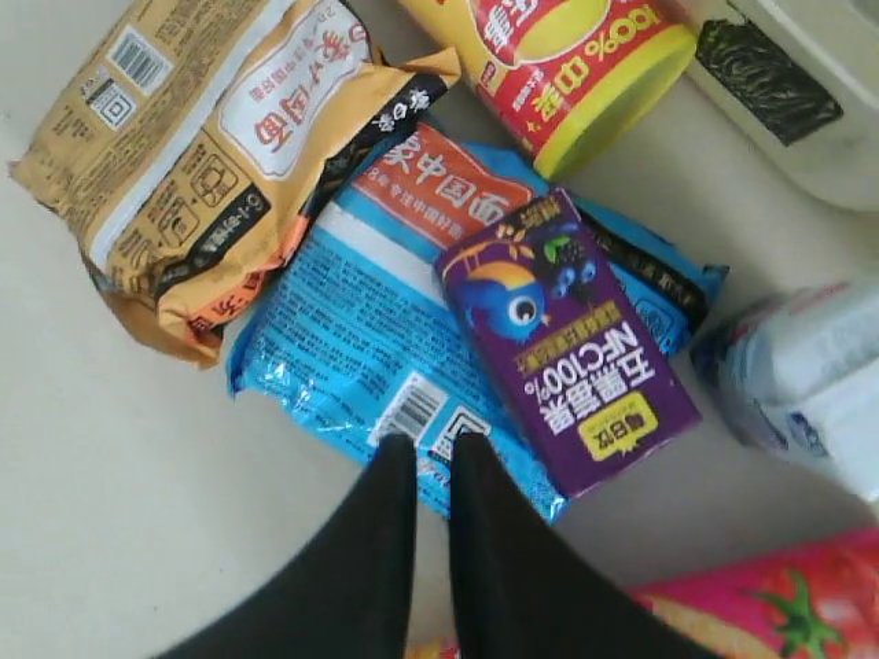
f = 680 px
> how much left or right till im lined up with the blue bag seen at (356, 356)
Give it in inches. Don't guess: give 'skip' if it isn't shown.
1.1 left
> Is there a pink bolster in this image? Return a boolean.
false
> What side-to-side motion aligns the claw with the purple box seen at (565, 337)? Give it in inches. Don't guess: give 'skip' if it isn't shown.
1.7 right
